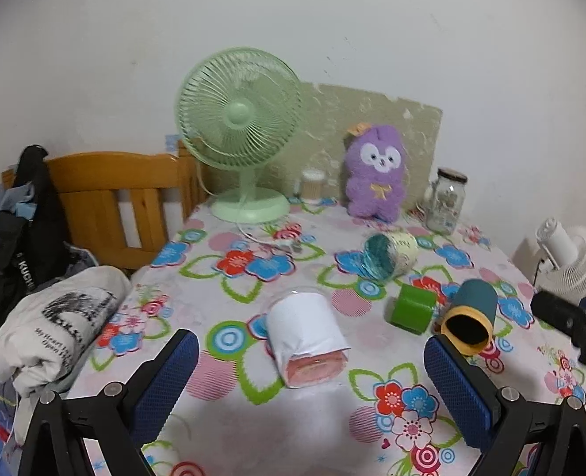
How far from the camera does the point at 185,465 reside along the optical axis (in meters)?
0.148

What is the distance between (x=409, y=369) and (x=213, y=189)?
0.608 meters

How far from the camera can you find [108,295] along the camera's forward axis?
476mm

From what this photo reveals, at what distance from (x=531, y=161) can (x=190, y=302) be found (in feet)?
3.183

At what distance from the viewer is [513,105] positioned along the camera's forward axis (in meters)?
0.517

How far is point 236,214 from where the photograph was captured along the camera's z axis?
21.09 inches

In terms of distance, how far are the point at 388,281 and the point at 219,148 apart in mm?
348

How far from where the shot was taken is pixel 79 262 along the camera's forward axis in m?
0.695

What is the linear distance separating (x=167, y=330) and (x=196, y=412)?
0.112m

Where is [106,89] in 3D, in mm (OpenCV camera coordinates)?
(-519, -416, 538)

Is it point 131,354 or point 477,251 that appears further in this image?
point 477,251

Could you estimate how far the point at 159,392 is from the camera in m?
0.074

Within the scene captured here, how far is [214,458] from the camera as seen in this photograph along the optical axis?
15.9 cm

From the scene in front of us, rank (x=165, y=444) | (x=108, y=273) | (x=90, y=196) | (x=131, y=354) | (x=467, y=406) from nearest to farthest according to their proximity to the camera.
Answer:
(x=467, y=406), (x=165, y=444), (x=131, y=354), (x=108, y=273), (x=90, y=196)

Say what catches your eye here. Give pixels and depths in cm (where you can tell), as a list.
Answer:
- small container [312, 184]: 62.4 cm
- glass jar [446, 199]
- wooden chair [116, 202]: 68.2 cm
- green desk fan [241, 131]: 41.3 cm
- purple plush toy [375, 171]: 55.6 cm
- flowered tablecloth [262, 453]: 16.8 cm

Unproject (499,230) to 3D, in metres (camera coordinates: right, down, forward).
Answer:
(0.673, -0.036, 0.703)

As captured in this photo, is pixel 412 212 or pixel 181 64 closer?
pixel 181 64

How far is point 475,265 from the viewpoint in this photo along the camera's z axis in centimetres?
44.7
